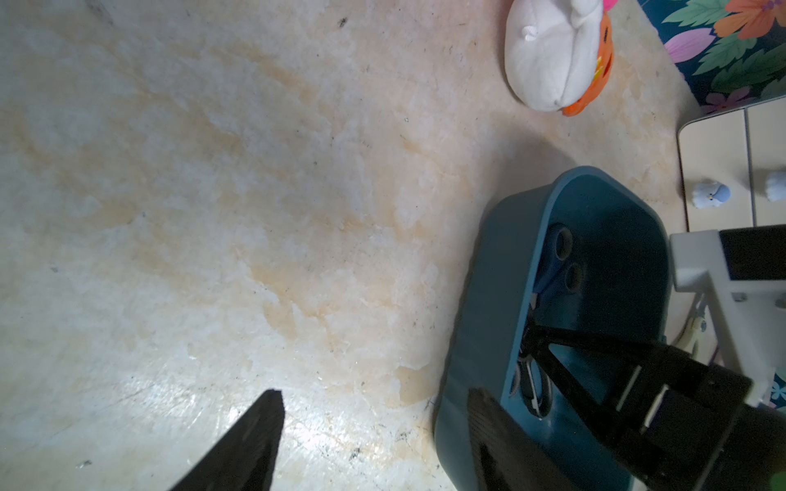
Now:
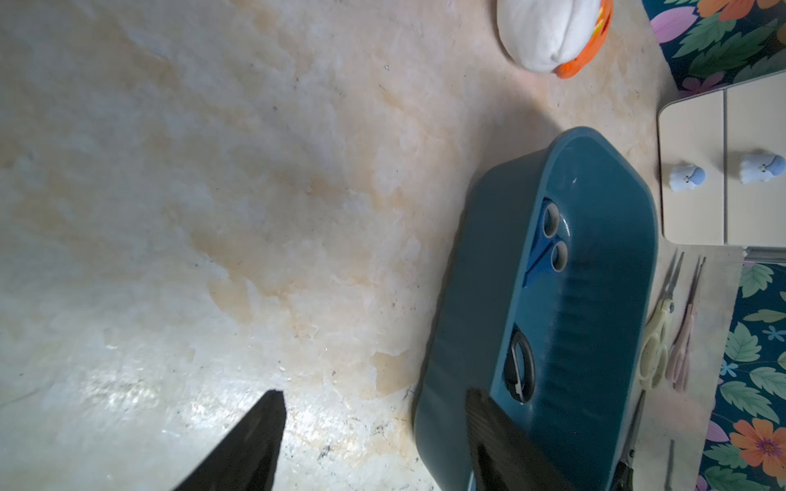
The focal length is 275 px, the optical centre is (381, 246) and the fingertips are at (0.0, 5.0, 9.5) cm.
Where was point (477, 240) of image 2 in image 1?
[489, 266]
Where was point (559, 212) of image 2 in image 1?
[572, 236]
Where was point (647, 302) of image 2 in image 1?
[665, 319]
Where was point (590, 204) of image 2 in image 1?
[600, 229]
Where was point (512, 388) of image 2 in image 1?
[528, 403]
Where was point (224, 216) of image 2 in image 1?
[275, 252]
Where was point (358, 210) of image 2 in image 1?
[383, 242]
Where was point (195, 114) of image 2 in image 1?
[255, 173]
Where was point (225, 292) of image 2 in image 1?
[276, 313]
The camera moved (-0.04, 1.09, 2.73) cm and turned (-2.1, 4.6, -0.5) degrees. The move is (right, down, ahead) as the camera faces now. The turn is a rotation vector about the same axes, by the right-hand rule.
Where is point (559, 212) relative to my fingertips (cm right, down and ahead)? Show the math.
Match in image 1: (572, 236)
Lens distortion: small
Without the rotation = (572, 236) rotated by (2.1, -4.6, 0.5) degrees = (541, 228)
Shift in x = 541 − 559 = -18 px
Pixels from centre = 541 − 381 = 160 px
Depth = (focal length × move right − pixels from centre × move ahead) / shift = (275 × (-0.04) − 160 × 2.73) / (-18) = (-11 − 436.8) / (-18) = -447.8 / (-18) = 24.9 cm
Right of the camera ≈ 16.2 cm
Down from the camera ≈ -2.9 cm
From the fingertips = (right, down, depth) − fingertips = (16.2, -2.9, 24.9) − (0.0, 5.0, 9.5) = (16.2, -7.9, 15.4) cm
Would the fingertips close on that exact spot? no
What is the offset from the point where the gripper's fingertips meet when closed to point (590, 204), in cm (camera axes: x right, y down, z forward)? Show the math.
Match in image 1: (600, 229)
Lens distortion: small
Without the rotation = (600, 229) rotated by (2.1, -4.6, 0.5) degrees = (567, 222)
Shift in x = 567 − 590 = -23 px
Pixels from centre = 567 − 381 = 186 px
Depth = (focal length × move right − pixels from centre × move ahead) / shift = (275 × (-0.04) − 186 × 2.73) / (-23) = (-11 − 507.78) / (-23) = -518.78 / (-23) = 22.6 cm
Right of the camera ≈ 17.3 cm
Down from the camera ≈ -3.3 cm
From the fingertips = (right, down, depth) − fingertips = (17.3, -3.3, 22.6) − (0.0, 5.0, 9.5) = (17.3, -8.3, 13.1) cm
Would the fingertips close on that exact spot? no
